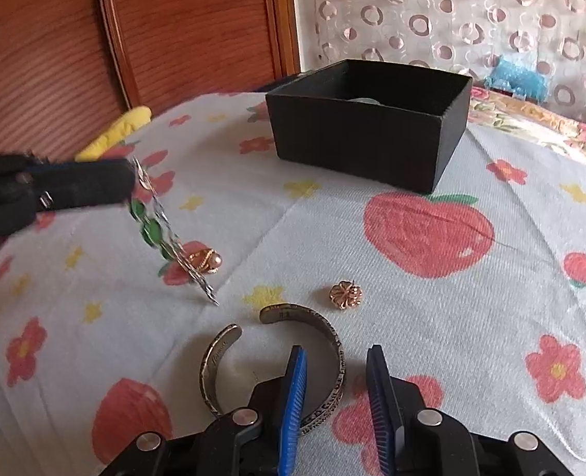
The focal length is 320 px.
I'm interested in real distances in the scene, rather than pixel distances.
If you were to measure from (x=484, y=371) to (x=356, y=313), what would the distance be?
63 mm

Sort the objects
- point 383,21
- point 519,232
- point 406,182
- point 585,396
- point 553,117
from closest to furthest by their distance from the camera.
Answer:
point 585,396 → point 519,232 → point 406,182 → point 553,117 → point 383,21

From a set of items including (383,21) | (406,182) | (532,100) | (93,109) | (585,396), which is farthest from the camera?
(383,21)

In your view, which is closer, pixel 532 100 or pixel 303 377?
pixel 303 377

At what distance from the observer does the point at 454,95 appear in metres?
0.234

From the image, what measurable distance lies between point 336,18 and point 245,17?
43.25 inches

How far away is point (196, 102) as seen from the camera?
43.7 centimetres

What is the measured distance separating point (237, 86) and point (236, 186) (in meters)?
1.062

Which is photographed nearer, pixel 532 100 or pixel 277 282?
pixel 277 282

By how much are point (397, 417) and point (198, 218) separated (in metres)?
0.180

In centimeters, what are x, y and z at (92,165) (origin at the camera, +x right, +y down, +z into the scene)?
(-8.0, -3.1, 10.7)

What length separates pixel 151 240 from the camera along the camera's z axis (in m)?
0.137

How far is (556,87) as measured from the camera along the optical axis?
3.997 ft

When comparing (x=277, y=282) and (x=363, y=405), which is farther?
(x=277, y=282)

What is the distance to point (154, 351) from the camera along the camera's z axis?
0.141m

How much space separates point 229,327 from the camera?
0.136 meters

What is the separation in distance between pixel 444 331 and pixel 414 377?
26 millimetres

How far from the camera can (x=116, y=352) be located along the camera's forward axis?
0.470ft

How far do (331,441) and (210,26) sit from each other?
119.2 centimetres

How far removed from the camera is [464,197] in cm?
18.7

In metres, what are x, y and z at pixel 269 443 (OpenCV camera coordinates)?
(-0.007, 0.049, 0.066)

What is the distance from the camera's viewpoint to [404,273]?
150mm

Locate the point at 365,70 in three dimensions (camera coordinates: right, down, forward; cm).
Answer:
(6.4, -16.5, 27.5)
